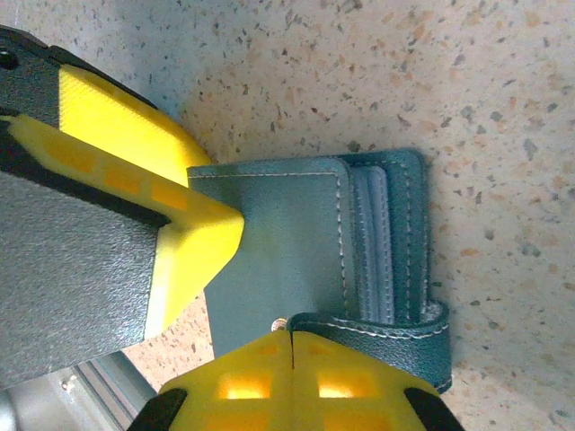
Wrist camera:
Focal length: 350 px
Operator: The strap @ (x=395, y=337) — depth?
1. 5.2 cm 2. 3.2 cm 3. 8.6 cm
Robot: 3.
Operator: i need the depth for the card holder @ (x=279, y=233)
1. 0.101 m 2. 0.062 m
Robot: 1.
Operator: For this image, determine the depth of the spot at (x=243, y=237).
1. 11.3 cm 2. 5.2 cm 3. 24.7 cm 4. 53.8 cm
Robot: 1.
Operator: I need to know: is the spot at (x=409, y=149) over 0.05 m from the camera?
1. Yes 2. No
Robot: 1.
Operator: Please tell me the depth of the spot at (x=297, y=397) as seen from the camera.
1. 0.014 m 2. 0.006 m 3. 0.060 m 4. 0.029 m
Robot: 3.
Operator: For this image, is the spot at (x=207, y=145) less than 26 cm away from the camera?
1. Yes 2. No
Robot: 1.
